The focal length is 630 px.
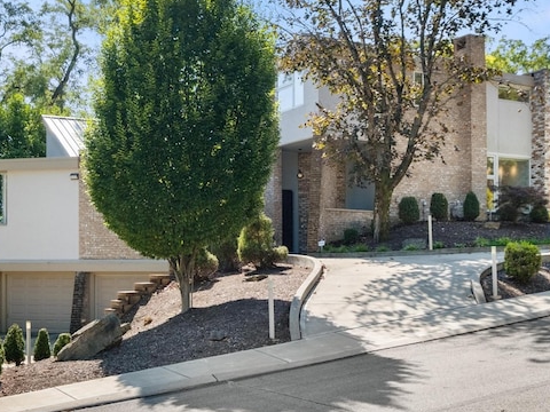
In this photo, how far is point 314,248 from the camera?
68.7 feet

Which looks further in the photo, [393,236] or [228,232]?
[393,236]

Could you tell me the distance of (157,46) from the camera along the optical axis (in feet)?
36.8

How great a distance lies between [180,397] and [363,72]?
13.4 m

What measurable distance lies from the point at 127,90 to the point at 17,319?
42.8 feet

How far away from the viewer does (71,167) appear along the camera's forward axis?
1968 cm

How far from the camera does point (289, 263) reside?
16.7m

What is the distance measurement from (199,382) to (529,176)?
70.4ft

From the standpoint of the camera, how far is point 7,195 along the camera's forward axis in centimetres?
2055

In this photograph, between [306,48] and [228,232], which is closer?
[228,232]

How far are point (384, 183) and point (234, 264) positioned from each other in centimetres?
552

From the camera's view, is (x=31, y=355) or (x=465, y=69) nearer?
(x=31, y=355)

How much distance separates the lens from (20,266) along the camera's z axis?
66.7ft

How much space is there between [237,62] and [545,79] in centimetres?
1778

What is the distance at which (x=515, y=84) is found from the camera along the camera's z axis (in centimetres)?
2506

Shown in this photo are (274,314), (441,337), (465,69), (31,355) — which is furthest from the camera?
(465,69)

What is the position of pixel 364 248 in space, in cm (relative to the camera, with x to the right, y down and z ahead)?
(272, 130, 1895)

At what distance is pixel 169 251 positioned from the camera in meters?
11.8

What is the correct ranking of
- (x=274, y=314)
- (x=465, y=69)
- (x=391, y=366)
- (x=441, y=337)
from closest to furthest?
(x=391, y=366) < (x=441, y=337) < (x=274, y=314) < (x=465, y=69)

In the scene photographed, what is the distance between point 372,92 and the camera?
19.1 m

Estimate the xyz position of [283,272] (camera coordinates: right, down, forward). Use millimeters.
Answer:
(209, 1618, 15188)

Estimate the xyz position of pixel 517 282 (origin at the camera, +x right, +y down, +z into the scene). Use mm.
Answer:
(4834, 1519, 12503)

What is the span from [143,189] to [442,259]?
28.3ft
